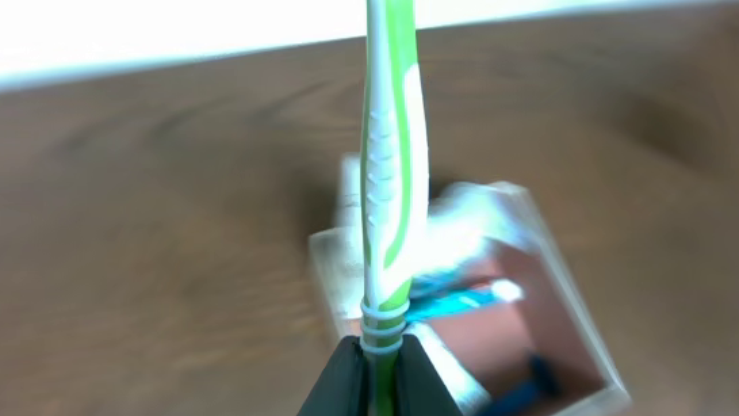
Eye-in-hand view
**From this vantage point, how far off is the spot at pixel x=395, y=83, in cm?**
8.0 centimetres

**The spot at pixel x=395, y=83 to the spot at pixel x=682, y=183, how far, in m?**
0.634 metres

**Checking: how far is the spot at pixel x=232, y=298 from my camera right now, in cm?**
41.1 centimetres

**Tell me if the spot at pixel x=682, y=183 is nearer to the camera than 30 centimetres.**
No

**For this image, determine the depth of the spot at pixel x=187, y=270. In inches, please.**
16.4 inches

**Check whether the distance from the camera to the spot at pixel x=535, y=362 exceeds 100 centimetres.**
No

